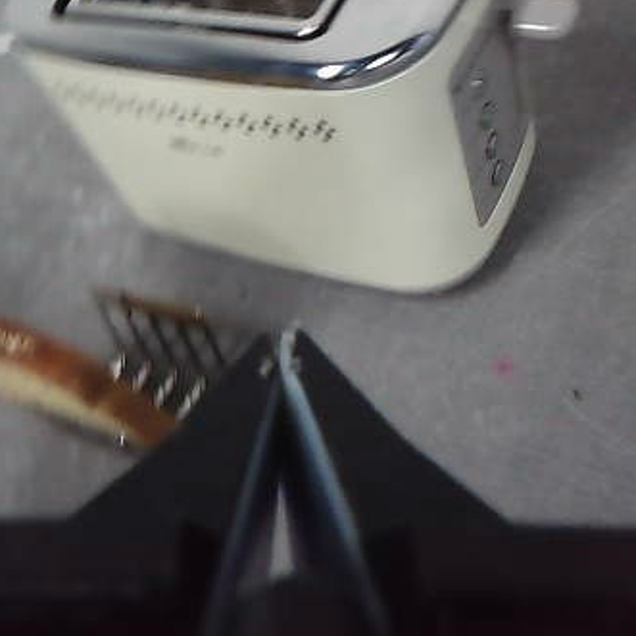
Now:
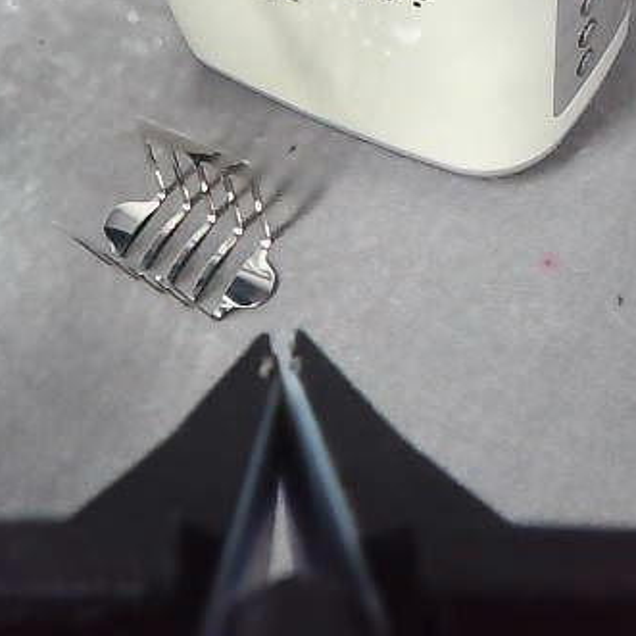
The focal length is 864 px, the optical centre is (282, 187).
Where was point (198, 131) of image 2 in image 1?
[152, 291]
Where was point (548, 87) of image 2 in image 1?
[467, 199]
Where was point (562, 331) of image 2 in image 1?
[526, 434]
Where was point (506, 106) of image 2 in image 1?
[431, 222]
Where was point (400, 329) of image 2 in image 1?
hidden
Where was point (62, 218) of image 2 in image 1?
[25, 396]
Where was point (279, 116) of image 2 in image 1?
[227, 266]
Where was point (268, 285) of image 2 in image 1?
hidden
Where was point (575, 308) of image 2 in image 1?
[535, 409]
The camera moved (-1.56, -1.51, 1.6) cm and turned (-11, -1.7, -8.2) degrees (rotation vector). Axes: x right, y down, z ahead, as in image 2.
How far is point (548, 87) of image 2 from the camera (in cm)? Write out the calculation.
Match in image 1: (467, 199)
Lens distortion: small
Corrected for the turn = (467, 199) rotated by (11, 1.7, 8.2) degrees = (505, 60)
Shift in x = 505 − 548 = -43 px
Pixels from centre = 505 − 282 = 223 px
Depth = (focal length × move right − pixels from centre × move ahead) / shift = (864 × (-1.56) − 223 × 1.6) / (-43) = (-1347.84 − 356.8) / (-43) = -1704.64 / (-43) = 39.6 cm
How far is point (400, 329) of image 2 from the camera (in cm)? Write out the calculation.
Match in image 1: hidden, so can't triangulate
Depth by eye ≈ 43.6 cm
